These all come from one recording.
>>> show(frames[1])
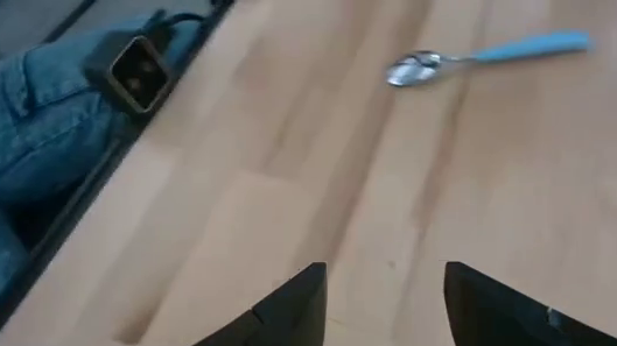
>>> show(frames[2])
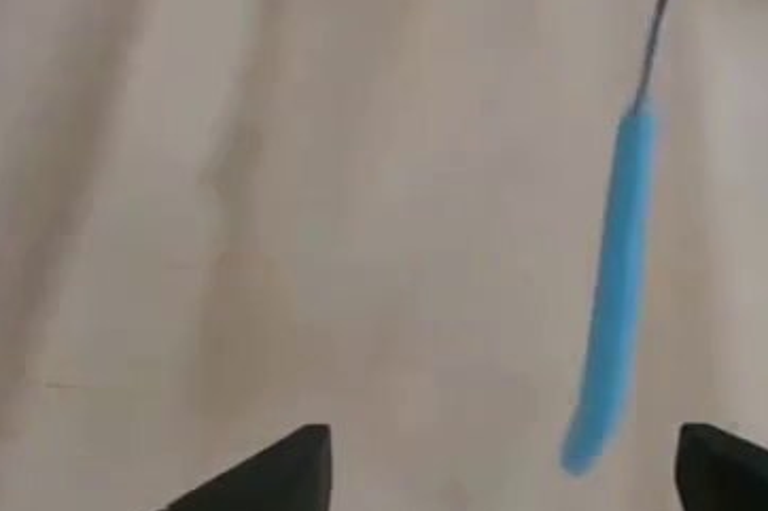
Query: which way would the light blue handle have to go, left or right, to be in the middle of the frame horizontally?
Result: left
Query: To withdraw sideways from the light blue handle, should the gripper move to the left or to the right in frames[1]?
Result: left
